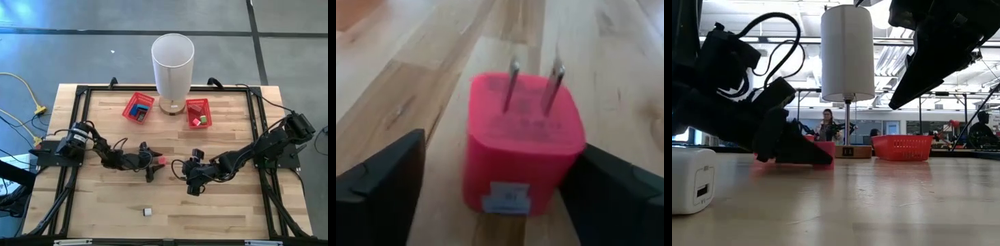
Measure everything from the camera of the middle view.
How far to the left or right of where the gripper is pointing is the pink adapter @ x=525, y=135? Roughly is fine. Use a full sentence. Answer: Laterally, the pink adapter @ x=525, y=135 lies away from the gripper tips by 7 millimeters to the right.
